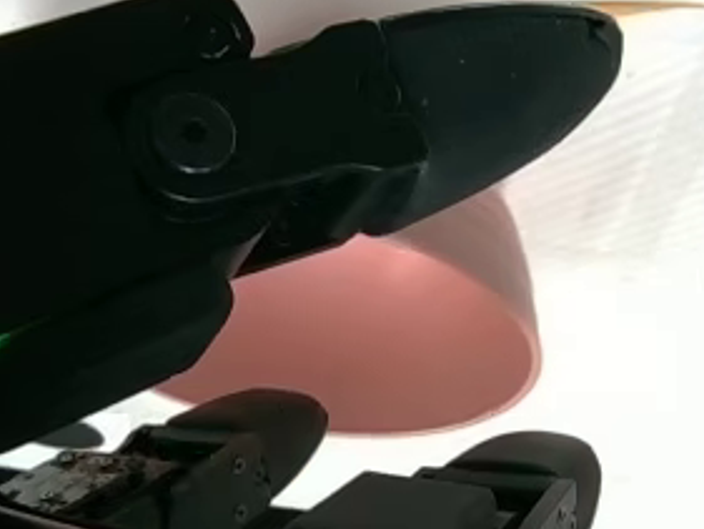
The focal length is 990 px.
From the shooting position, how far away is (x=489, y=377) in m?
0.246

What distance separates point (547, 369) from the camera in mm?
356

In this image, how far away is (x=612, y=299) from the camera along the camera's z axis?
308 mm

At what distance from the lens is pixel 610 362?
0.343 meters

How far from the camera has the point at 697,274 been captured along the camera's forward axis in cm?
28.9

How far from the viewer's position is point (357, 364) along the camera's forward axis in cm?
27.4

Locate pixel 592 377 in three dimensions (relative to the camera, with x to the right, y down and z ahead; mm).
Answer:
(88, 41, 357)

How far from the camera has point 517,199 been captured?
0.272 meters

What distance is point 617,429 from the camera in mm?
391

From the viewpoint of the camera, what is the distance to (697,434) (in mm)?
386
